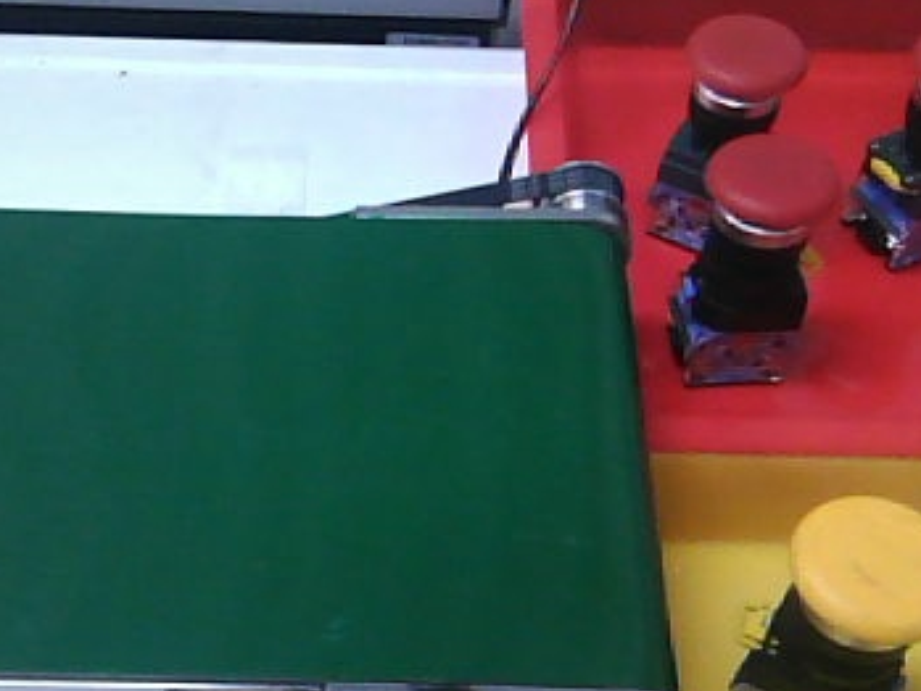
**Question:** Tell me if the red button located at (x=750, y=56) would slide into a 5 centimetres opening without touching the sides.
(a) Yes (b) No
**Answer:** (a) Yes

